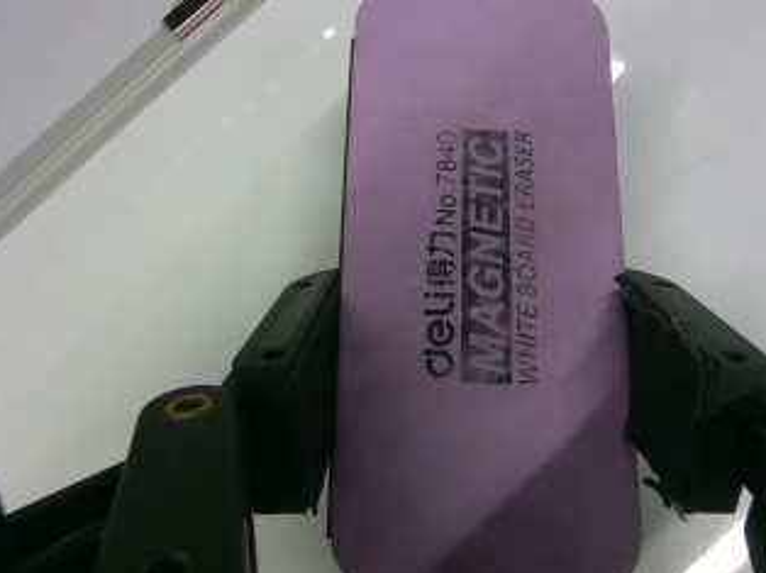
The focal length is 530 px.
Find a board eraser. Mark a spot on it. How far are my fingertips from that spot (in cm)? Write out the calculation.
Where the fingertips would meet: at (475, 323), depth ≈ 11.2 cm
Board eraser: at (486, 491), depth ≈ 7.5 cm
Forward = object depth - fingertip depth = 7.5 - 11.2 = -3.7 cm
Right of the fingertips ≈ -0.2 cm
Down from the fingertips ≈ 2.2 cm
Distance = √(forward² + right² + down²) = √((-3.7)² + (-0.2)² + 2.2²) = 4.3 cm
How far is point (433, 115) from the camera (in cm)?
8.7
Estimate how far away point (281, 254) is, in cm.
13.3
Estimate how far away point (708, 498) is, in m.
0.068
